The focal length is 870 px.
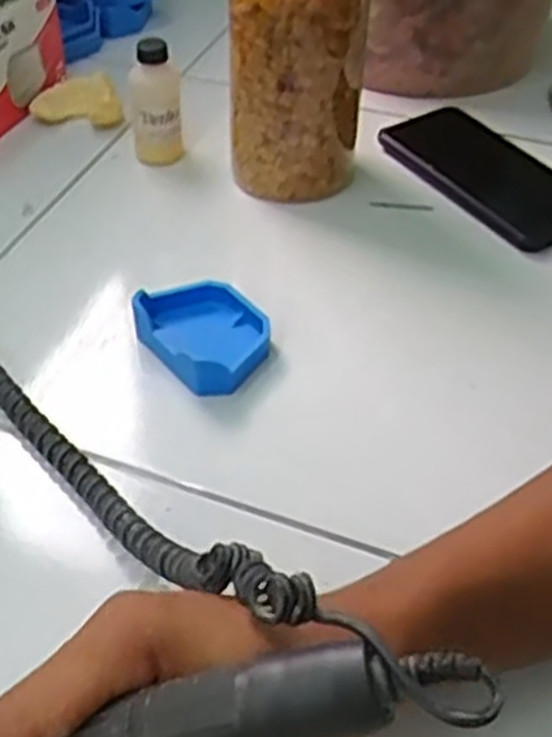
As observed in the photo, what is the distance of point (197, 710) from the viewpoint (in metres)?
0.25

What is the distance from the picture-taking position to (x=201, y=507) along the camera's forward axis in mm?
422

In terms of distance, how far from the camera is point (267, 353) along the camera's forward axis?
19.29 inches

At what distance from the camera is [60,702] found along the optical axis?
25.5cm

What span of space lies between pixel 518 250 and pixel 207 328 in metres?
0.21

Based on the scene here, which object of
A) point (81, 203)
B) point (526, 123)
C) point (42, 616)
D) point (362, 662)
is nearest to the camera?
point (362, 662)

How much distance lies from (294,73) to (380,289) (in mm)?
145

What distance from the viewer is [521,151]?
650mm

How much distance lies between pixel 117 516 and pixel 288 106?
0.975 ft

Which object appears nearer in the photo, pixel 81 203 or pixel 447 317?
pixel 447 317

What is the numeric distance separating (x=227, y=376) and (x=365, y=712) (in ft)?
0.81

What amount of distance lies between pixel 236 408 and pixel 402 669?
245 millimetres

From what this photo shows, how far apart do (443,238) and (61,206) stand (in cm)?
26.1

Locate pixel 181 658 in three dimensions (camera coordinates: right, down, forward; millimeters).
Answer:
(-30, 91, 272)

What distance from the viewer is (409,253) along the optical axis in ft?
1.92

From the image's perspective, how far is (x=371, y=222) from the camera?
601 millimetres

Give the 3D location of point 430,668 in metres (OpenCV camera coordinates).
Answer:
(0.042, 0.082, 0.241)

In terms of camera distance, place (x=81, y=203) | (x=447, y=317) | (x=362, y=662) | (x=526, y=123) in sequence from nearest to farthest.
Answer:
1. (x=362, y=662)
2. (x=447, y=317)
3. (x=81, y=203)
4. (x=526, y=123)

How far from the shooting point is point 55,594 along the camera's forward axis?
0.39 m

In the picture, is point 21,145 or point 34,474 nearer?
point 34,474

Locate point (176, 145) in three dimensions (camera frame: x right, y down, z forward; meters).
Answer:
(-0.075, -0.166, 0.643)

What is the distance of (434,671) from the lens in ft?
0.79
